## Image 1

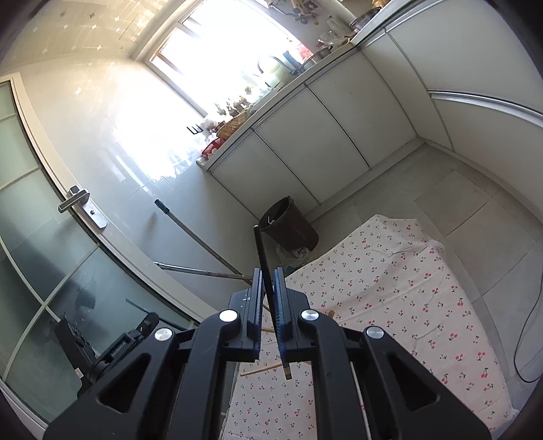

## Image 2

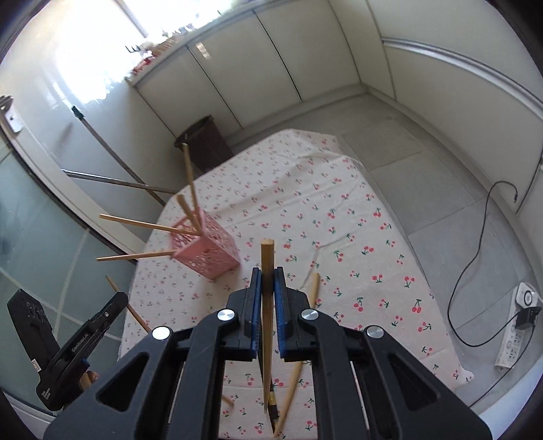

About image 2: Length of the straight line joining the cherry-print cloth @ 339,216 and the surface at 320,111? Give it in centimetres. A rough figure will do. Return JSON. {"estimate_cm": 106}
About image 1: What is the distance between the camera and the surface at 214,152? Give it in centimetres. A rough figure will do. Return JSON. {"estimate_cm": 129}
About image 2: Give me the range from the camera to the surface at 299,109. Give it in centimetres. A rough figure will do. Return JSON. {"estimate_cm": 114}
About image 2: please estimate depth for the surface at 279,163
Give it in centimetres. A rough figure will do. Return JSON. {"estimate_cm": 47}
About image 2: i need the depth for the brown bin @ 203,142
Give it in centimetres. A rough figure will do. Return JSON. {"estimate_cm": 97}
